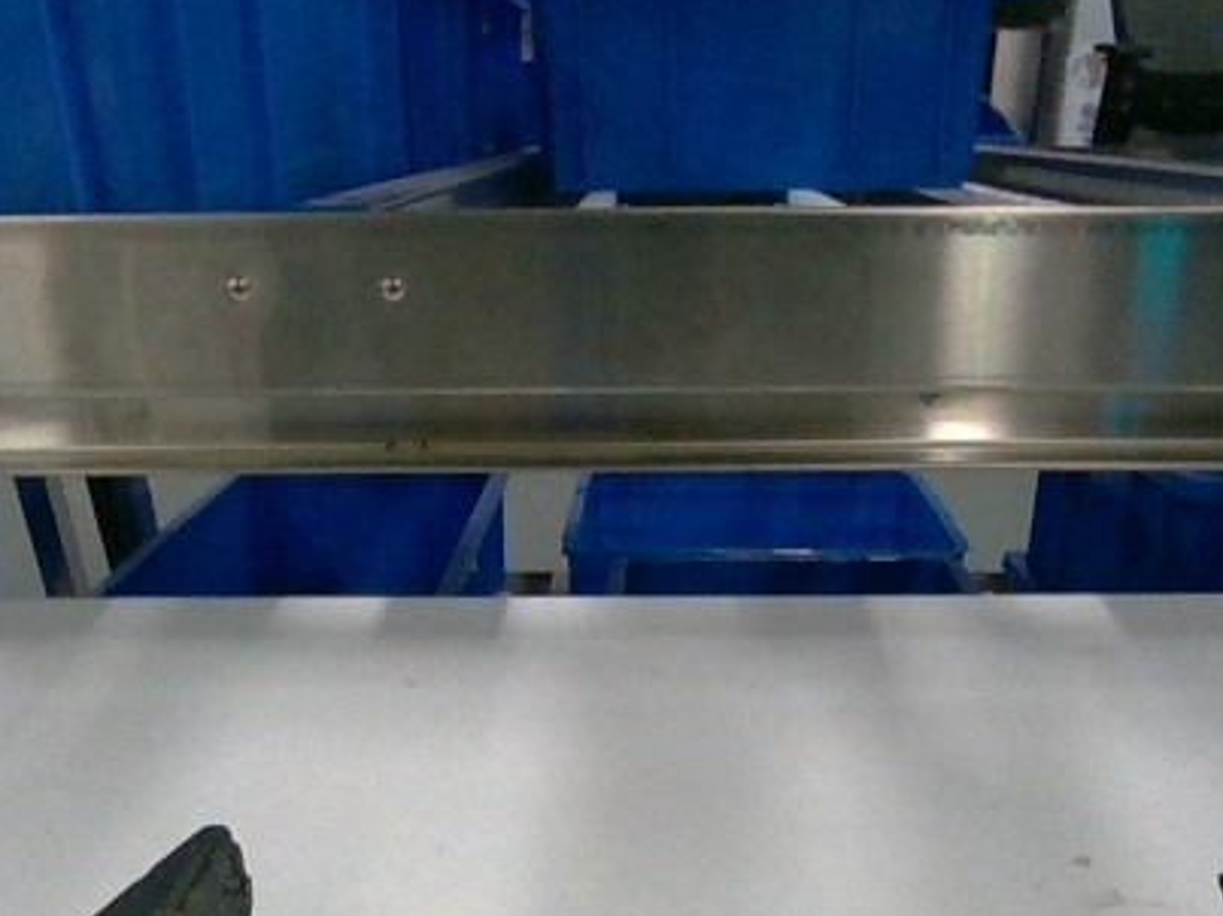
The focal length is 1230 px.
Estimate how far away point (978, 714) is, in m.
0.489
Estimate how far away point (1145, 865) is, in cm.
41.2
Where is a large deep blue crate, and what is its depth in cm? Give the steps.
Location: (705, 65)
Endpoints: (546, 68), (983, 62)
Apparent size = sqrt((983 - 546)^2 + (68 - 62)^2) = 437 px
True size: about 32.6 cm
Distance from the camera = focal length * true size / apparent size = 1230 * 32.6 / 437 = 91.8 cm
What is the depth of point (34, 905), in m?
0.398
